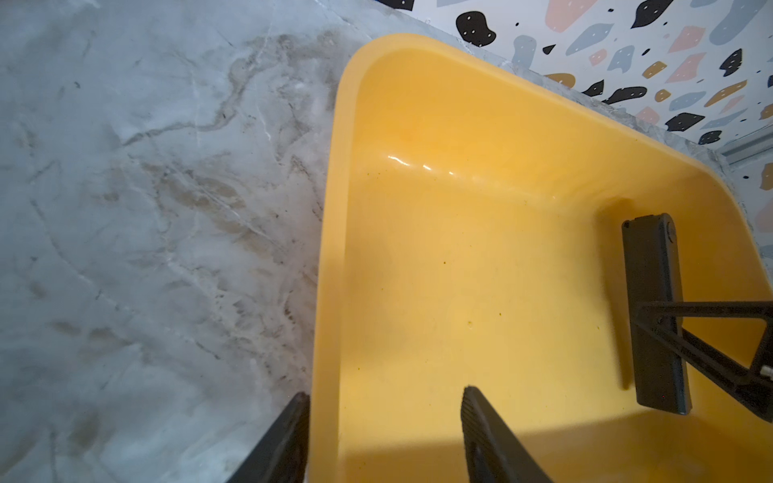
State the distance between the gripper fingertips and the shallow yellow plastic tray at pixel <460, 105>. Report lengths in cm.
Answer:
That's about 14.3 centimeters.
